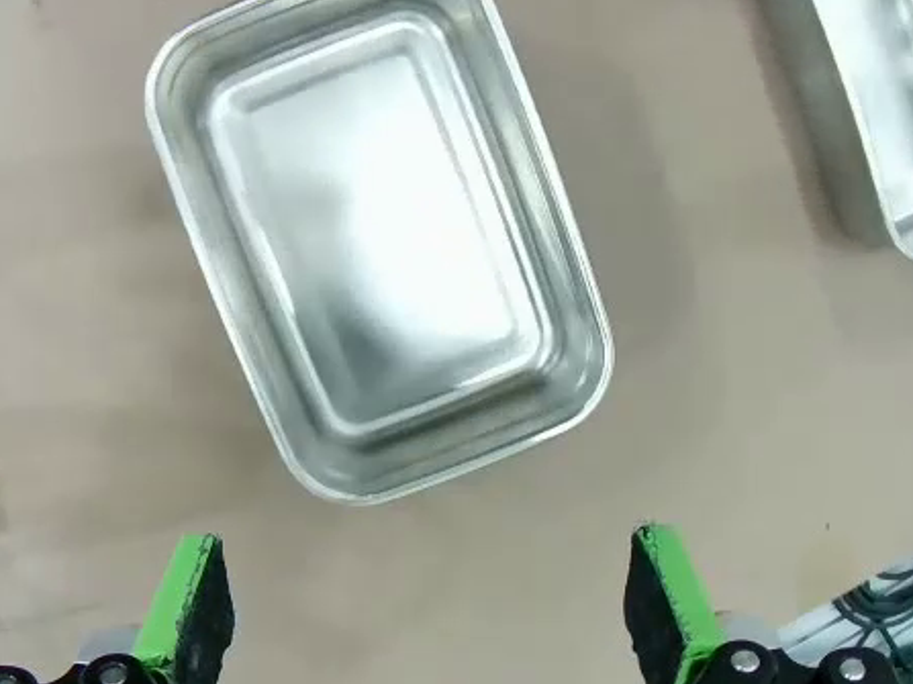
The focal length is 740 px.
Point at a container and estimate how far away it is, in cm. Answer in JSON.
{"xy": [356, 156], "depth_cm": 30.0}
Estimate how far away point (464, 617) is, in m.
0.339
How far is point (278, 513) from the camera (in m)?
0.325
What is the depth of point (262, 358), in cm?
27.8
